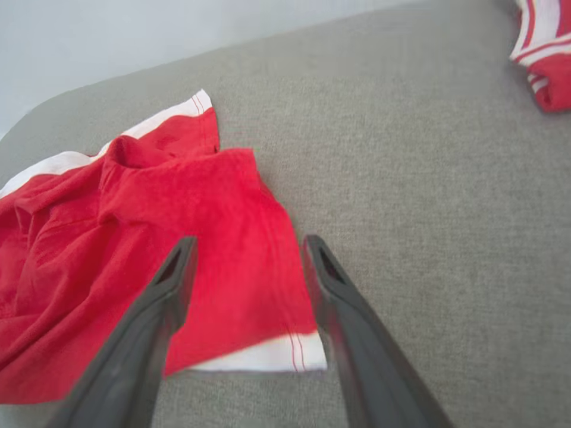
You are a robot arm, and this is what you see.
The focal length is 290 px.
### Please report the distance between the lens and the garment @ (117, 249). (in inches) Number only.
7.5

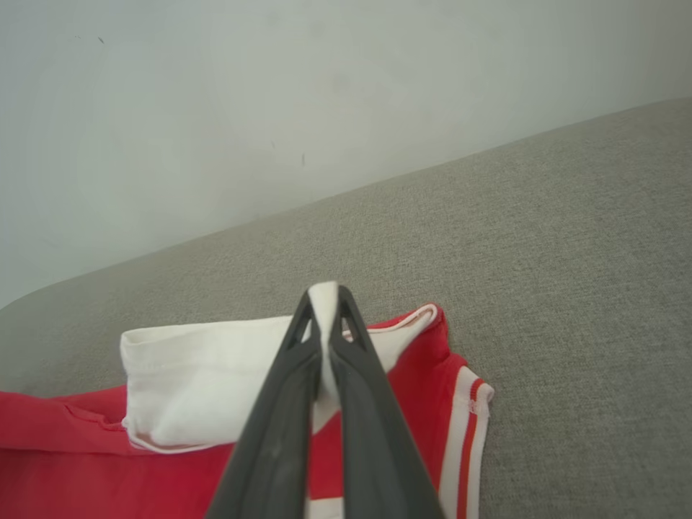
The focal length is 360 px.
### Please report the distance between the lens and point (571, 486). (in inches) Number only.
4.9

